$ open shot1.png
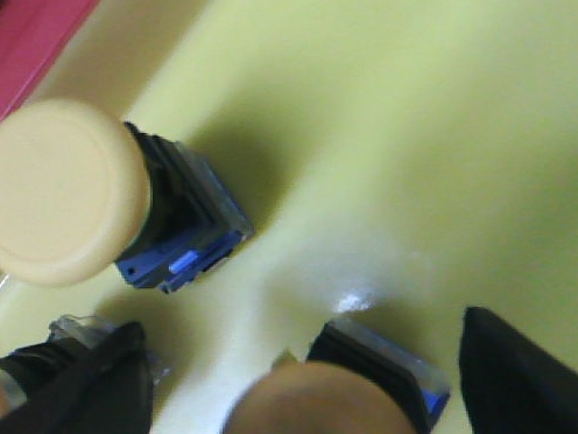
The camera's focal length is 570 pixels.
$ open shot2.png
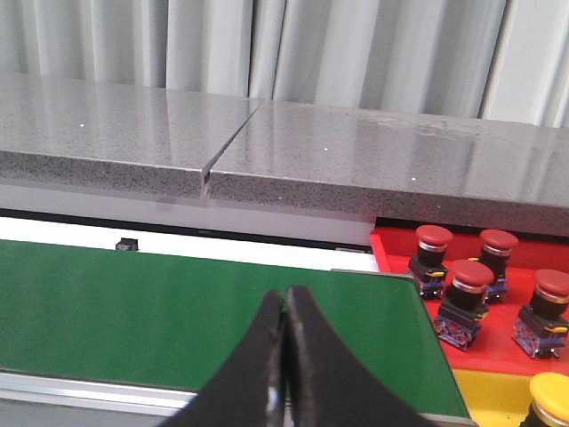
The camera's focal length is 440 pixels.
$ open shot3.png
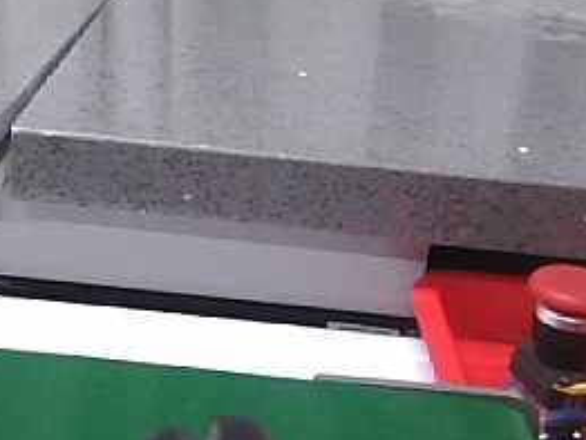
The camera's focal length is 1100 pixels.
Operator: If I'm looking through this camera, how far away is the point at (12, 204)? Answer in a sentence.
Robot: The camera is 54.7 cm from the point at (12, 204).
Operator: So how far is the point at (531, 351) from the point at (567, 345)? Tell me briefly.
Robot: 2.0 cm or so.
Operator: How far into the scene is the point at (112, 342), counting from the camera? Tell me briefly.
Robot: Roughly 53.6 cm from the viewpoint.
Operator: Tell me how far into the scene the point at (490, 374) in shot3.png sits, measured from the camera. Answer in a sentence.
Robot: Its depth is about 55.1 cm.
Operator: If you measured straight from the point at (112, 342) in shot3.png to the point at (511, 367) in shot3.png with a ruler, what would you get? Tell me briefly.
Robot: Somewhere around 18.8 cm.
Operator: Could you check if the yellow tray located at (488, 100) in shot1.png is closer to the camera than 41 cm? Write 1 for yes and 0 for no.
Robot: 1
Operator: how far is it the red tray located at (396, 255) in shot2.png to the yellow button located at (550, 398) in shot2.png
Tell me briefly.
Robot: Estimated: 30.9 cm.
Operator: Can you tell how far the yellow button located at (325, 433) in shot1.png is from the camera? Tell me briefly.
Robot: Somewhere near 9.5 cm.
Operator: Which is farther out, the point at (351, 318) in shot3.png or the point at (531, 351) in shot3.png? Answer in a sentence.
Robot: The point at (351, 318) in shot3.png is farther.
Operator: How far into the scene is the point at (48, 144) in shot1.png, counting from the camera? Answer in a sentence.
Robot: The point at (48, 144) in shot1.png sits about 11.8 cm away.
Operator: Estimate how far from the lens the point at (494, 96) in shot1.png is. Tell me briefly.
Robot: Depth: 17.1 cm.
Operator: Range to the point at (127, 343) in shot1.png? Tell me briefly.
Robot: Approximately 10.3 cm.
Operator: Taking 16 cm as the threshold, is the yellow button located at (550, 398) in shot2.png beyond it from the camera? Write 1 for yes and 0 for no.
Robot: 1
